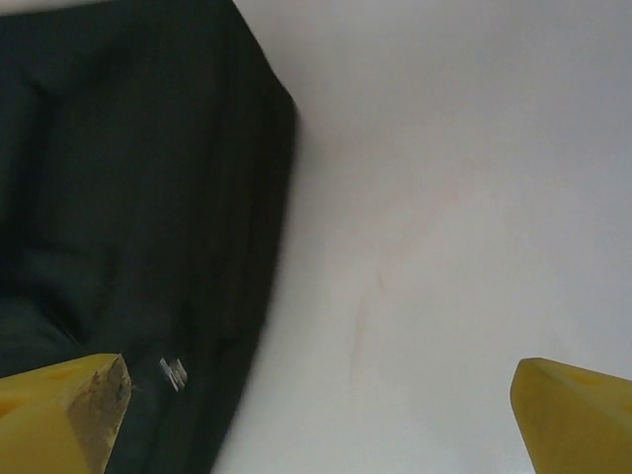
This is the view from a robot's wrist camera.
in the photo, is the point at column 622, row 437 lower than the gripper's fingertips Yes
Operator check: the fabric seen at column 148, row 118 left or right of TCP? Left
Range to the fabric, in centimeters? 19.4 centimetres
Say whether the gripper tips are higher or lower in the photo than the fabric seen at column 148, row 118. Lower
